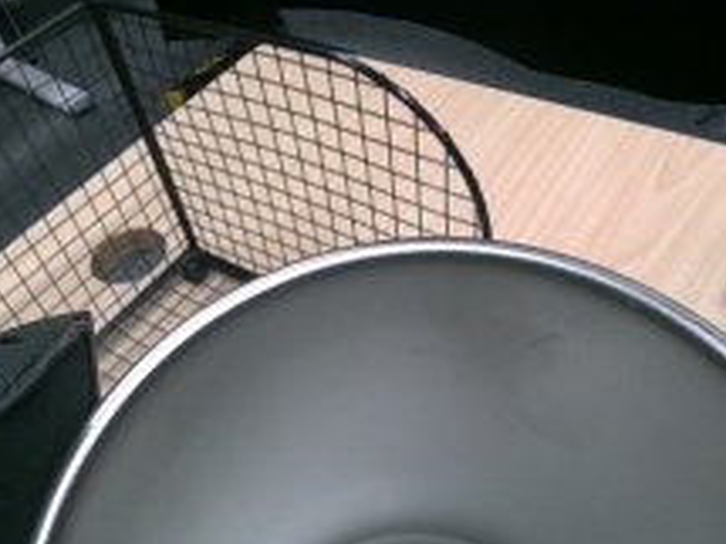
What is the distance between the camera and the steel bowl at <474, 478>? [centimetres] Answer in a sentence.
The steel bowl at <474, 478> has a depth from the camera of 9.0 centimeters.
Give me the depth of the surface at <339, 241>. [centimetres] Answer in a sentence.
The camera sees the surface at <339, 241> at a depth of 45.1 centimeters.
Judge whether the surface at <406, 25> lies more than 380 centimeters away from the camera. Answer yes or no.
no
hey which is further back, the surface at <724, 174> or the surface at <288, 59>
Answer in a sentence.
Ranking the surface at <724, 174> and the surface at <288, 59> by depth, the farther comes out as the surface at <288, 59>.
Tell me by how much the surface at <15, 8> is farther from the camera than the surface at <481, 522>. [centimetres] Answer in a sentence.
The difference in camera distance, the surface at <15, 8> minus the surface at <481, 522>, is 214.9 centimeters.
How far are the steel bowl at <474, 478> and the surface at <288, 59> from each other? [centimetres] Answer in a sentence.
The segment joining the steel bowl at <474, 478> and the surface at <288, 59> has a length of 56.1 centimeters.
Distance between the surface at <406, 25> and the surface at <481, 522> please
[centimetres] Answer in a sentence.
The surface at <481, 522> lies at a distance from the surface at <406, 25> of about 176.0 centimeters.
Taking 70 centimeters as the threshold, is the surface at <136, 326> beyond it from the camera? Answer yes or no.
no
